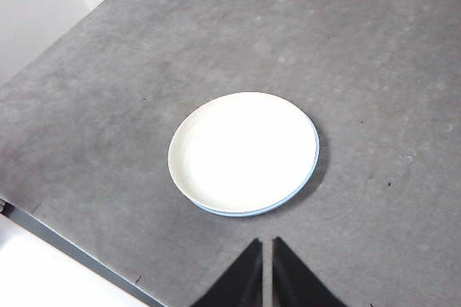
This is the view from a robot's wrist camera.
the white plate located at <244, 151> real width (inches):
7.6
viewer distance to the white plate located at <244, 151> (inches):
21.1
